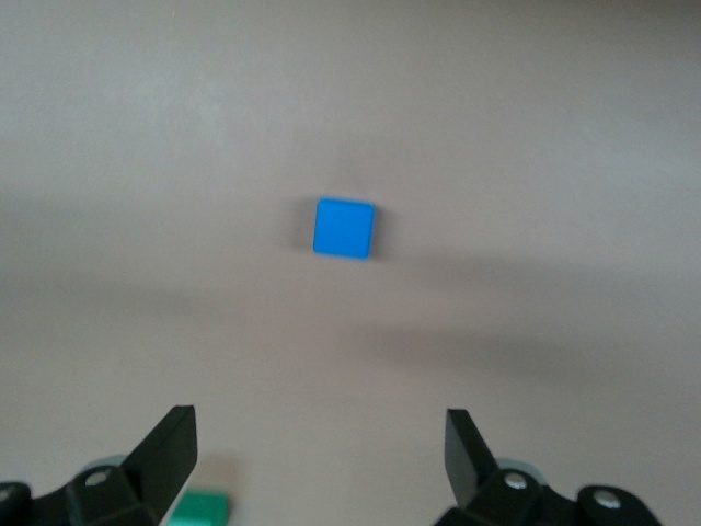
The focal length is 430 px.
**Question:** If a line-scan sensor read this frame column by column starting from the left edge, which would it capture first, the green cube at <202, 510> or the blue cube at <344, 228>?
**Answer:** The green cube

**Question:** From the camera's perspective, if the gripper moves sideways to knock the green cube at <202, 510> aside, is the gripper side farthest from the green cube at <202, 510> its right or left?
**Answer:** Right

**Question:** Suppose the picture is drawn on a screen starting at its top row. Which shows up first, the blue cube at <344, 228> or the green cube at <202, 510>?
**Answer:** The blue cube

